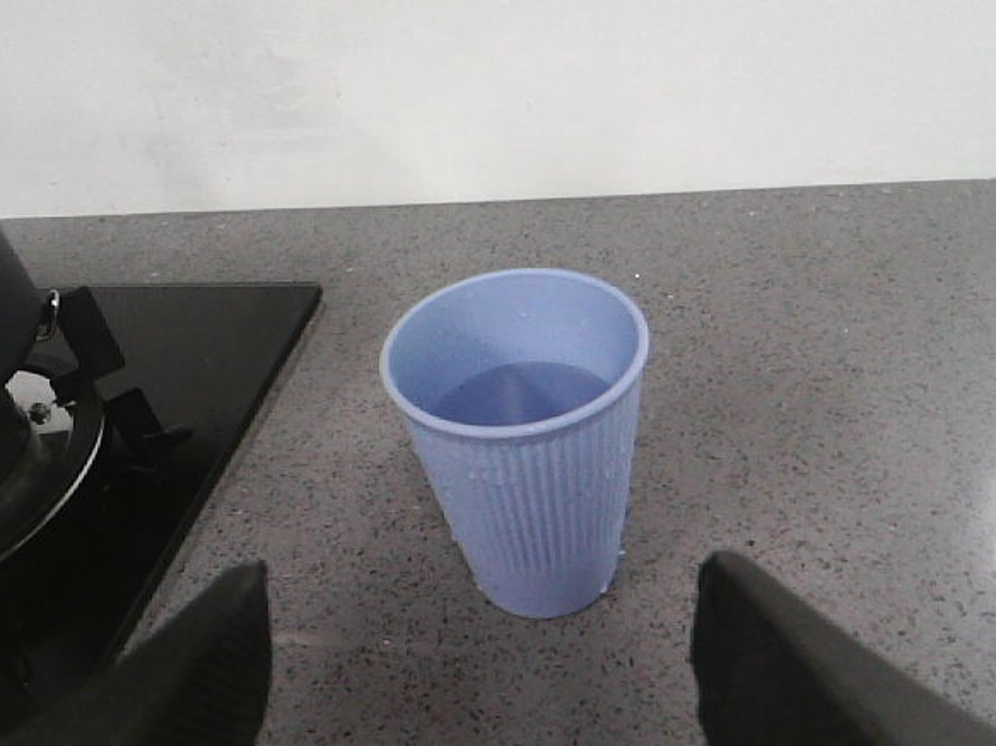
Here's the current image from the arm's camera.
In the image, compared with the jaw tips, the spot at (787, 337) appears higher.
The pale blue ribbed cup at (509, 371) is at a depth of 30 cm.
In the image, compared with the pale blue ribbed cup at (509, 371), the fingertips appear lower.
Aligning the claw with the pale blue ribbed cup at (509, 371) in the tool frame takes 1 cm right and 3 cm down.
